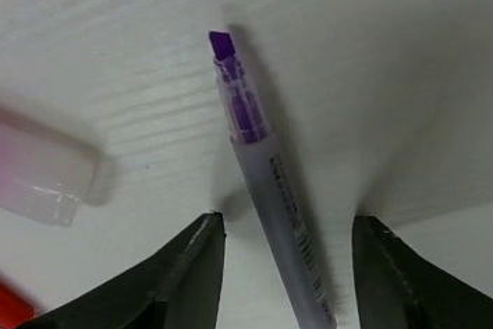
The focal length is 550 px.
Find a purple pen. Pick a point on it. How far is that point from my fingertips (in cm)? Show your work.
Where the fingertips would meet: pixel (286, 226), depth ≈ 14.9 cm
Purple pen: pixel (258, 155), depth ≈ 13.1 cm
Forward = object depth - fingertip depth = 13.1 - 14.9 = -1.8 cm
Right of the fingertips ≈ -0.7 cm
Down from the fingertips ≈ -1.9 cm
Total distance = √(forward² + right² + down²) = √((-1.8)² + (-0.7)² + (-1.9)²) = 2.7 cm
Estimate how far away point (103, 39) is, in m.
0.12
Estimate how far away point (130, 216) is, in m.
0.15
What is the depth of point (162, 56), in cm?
12.3
